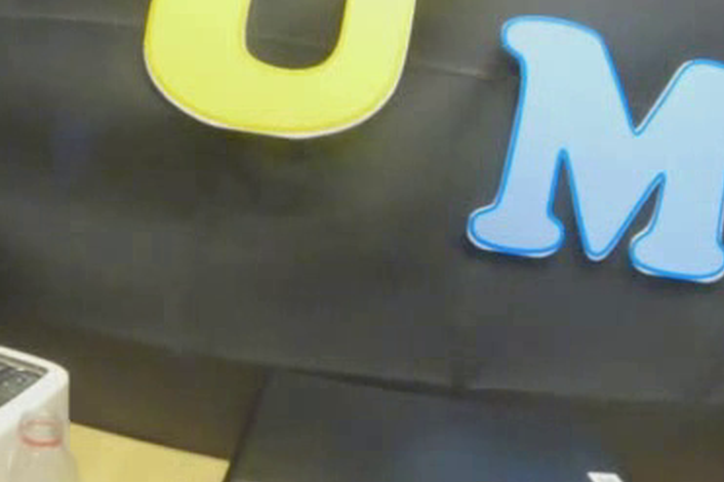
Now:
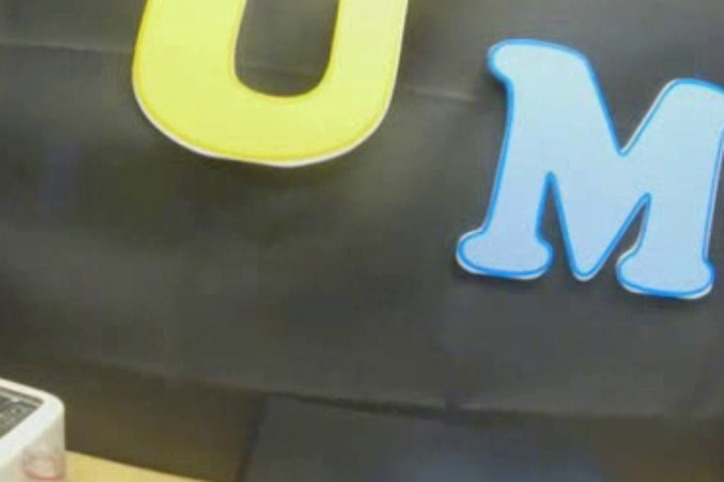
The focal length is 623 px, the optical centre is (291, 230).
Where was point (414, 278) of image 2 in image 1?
[424, 253]
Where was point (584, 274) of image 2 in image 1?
[596, 254]
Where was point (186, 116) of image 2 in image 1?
[196, 87]
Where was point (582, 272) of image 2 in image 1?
[594, 252]
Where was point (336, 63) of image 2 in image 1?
[347, 36]
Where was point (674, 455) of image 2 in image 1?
[683, 442]
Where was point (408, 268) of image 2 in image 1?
[418, 243]
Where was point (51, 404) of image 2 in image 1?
[56, 374]
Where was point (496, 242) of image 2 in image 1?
[507, 219]
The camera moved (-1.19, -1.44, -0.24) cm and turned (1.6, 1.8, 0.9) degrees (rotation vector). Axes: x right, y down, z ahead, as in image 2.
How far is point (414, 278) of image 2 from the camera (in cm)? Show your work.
In image 1: (424, 253)
Lens distortion: small
Without the rotation = (424, 253) rotated by (-1.6, -1.8, -0.9) degrees = (404, 268)
Parallax in x = 404 - 414 = -10 px
Pixels from centre = 404 - 291 = 113 px
Depth = (focal length * move right - pixels from centre * move ahead) / parallax = (623 * (-1.19) - 113 * (-0.24)) / (-10) = (-741.37 - (-27.12)) / (-10) = -714.25 / (-10) = 71.4 cm
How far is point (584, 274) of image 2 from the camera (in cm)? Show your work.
In image 1: (596, 254)
Lens distortion: too large to triangulate
Depth: about 69.5 cm
